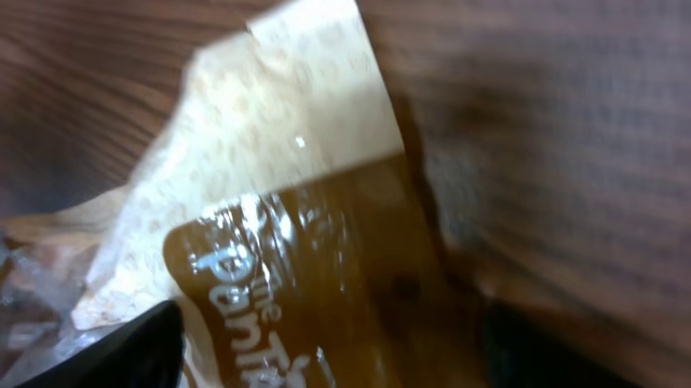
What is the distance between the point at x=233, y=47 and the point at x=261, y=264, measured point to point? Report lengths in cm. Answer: 6
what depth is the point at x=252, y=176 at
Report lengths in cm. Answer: 9
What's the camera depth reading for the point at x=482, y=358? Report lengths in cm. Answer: 10
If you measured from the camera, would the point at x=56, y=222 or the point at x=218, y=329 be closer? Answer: point at x=218, y=329
